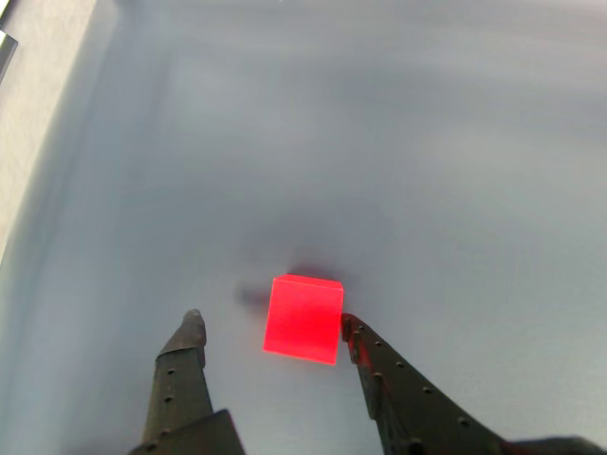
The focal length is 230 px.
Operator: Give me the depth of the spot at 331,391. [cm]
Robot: ~13.9 centimetres
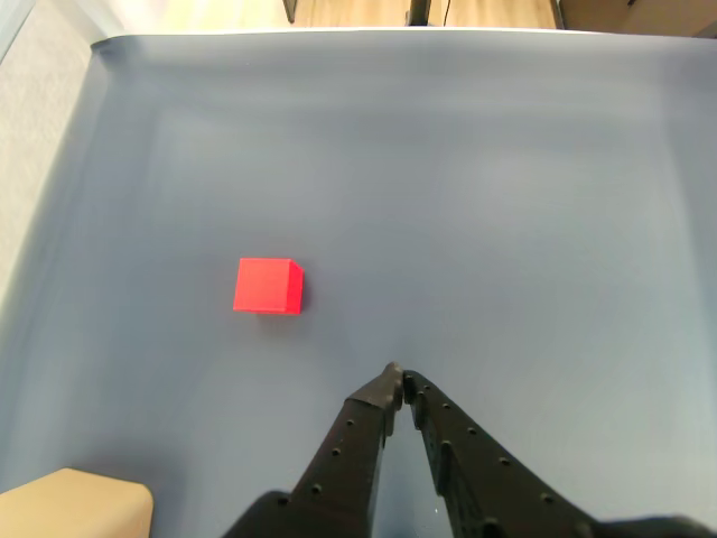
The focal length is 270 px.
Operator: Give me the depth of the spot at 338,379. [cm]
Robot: ~19.4 centimetres
